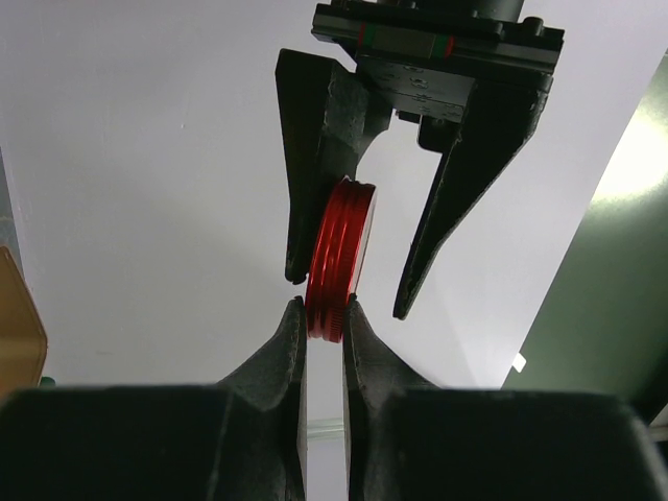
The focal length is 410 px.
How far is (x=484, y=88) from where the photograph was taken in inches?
4.89

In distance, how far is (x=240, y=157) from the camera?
1.852 ft

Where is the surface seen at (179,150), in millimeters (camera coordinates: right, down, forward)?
(-202, -133, 537)

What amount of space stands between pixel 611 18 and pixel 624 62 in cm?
8.1

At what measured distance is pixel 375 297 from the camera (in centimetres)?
72.8

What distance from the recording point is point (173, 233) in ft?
1.930

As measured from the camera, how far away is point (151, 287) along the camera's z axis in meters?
0.617

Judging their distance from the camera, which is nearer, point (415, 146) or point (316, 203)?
point (316, 203)

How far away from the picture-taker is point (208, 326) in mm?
682

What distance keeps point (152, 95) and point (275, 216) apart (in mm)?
229

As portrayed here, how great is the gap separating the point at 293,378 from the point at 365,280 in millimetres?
624

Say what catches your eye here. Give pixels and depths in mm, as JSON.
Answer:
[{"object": "red lid", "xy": [339, 261], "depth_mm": 133}]

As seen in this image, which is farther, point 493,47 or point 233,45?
point 233,45

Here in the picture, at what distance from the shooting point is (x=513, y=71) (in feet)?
0.398

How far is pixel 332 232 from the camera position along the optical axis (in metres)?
0.135

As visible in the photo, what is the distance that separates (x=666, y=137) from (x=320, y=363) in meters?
1.085

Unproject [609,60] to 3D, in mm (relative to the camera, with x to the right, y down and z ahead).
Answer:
(433, -299, 632)

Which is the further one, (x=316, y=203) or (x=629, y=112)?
(x=629, y=112)
